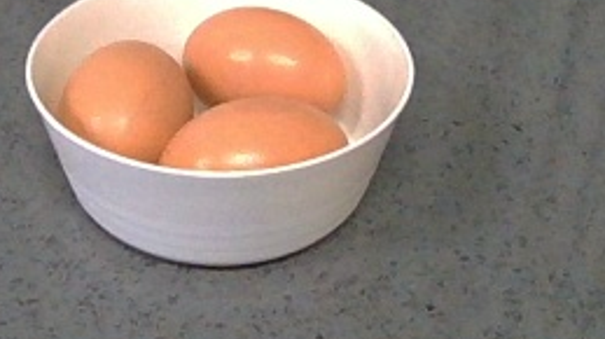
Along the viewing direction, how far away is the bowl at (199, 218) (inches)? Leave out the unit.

9.8

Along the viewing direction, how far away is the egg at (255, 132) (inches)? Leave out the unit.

10.1

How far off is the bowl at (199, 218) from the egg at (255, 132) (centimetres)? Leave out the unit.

2.8

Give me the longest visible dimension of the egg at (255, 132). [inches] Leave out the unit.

1.9

